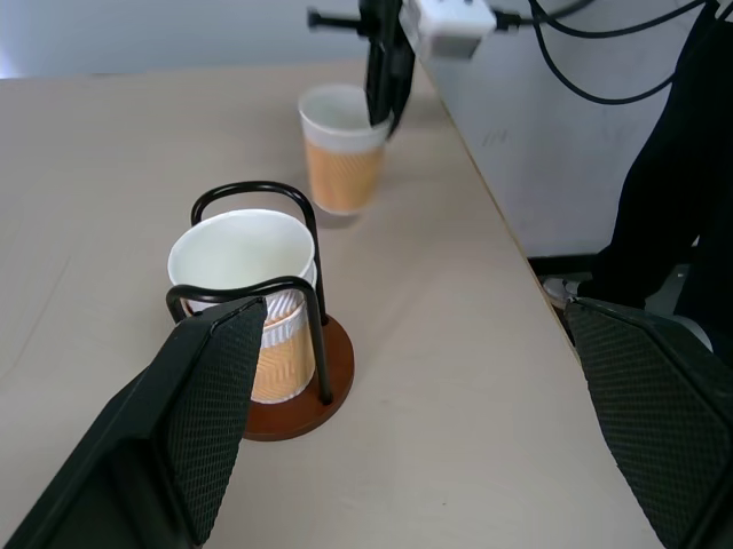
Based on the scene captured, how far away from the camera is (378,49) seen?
30.0 centimetres

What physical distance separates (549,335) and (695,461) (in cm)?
27.8

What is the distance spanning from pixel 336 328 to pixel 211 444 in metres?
0.246

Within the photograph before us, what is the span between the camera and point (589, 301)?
3.73 inches

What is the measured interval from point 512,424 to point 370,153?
0.717 ft

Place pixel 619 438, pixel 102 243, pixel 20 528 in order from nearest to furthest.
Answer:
pixel 20 528 → pixel 619 438 → pixel 102 243

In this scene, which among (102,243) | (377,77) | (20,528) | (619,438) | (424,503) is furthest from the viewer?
(102,243)

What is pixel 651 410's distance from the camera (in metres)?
0.074

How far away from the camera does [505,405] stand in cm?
29.0

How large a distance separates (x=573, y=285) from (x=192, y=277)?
1.102 metres

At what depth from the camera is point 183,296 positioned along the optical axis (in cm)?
20.1

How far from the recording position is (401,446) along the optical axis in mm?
273

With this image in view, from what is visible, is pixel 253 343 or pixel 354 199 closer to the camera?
pixel 253 343

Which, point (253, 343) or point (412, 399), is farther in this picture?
point (412, 399)

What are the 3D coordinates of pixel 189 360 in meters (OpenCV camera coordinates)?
(-0.027, 0.013, 0.068)

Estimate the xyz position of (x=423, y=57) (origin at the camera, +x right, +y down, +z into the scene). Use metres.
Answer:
(0.032, -0.124, 0.253)

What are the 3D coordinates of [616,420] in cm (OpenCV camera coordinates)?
(4.7, 2.7, 8.4)

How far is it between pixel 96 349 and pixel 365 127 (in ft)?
0.863

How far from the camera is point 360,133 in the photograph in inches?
13.08

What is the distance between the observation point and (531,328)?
13.08 inches

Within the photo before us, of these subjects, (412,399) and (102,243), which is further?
(102,243)

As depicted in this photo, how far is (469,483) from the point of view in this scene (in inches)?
10.19

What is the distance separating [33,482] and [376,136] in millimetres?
312
